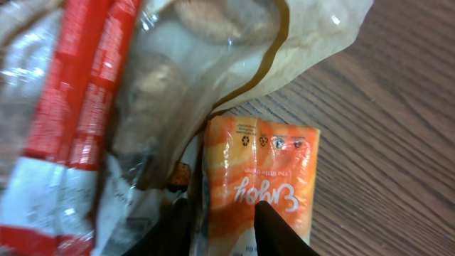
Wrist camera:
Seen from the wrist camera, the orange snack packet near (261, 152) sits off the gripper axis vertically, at 0.019 m up.
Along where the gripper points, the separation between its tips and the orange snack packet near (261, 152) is 0.016 m.
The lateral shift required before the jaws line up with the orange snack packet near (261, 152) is 0.016 m right.
